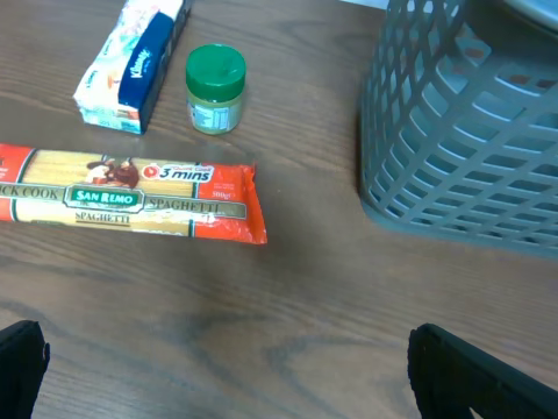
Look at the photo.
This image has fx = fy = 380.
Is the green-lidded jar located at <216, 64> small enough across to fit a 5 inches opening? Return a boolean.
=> True
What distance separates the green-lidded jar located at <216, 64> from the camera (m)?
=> 0.40 metres
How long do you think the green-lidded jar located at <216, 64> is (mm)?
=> 99 millimetres
